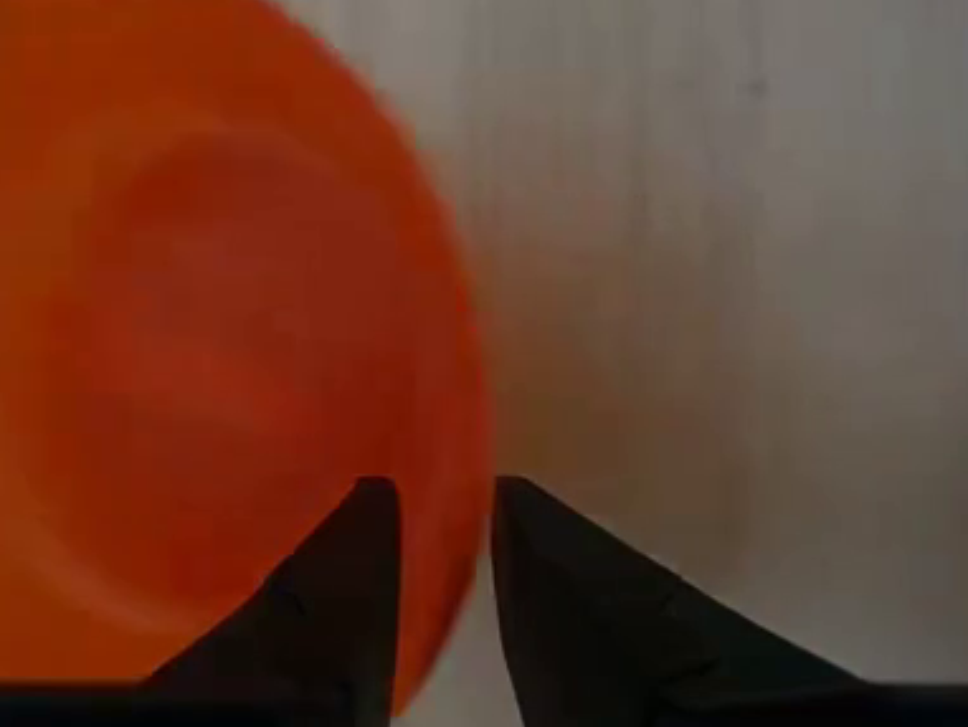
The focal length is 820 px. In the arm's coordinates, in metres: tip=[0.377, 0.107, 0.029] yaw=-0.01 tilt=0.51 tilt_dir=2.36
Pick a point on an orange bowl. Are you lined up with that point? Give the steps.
Orange bowl: pixel (110, 312)
Where the gripper would land: (509, 483)
Error right in the image ≈ -0.071 m
Error up in the image ≈ 0.029 m
Image right, in the arm's axes = (cos(yaw), sin(yaw)) = (cos(-0.01), sin(-0.01)) = (1.000, -0.010)
Image up, in the arm's axes = (-sin(yaw), cos(yaw)) = (0.010, 1.000)
Move = error right × image right + error up × image up = -0.071 × (1.000, -0.010) + 0.029 × (0.010, 1.000) = (-0.071, 0.030) m
Target = tip + move = (0.377, 0.107) + (-0.071, 0.030) = (0.306, 0.137) m
Distance to move = √((-0.071)² + 0.030²) = 0.077 m
Lined up (within 0.02 m)? 0.077 ≥ 0.02, so no
